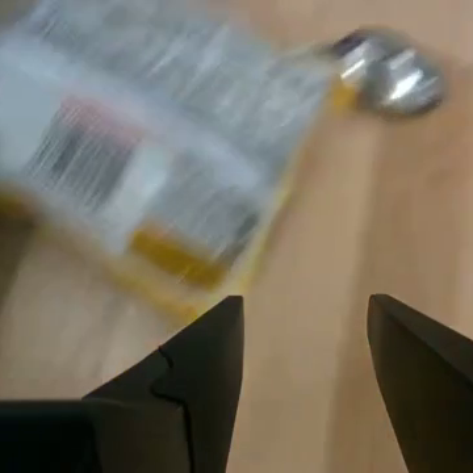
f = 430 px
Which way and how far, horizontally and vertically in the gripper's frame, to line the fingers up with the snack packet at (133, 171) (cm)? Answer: Left: 5.5 cm, up: 3.0 cm.
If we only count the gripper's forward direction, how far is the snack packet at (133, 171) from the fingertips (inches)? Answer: 1.5 in.
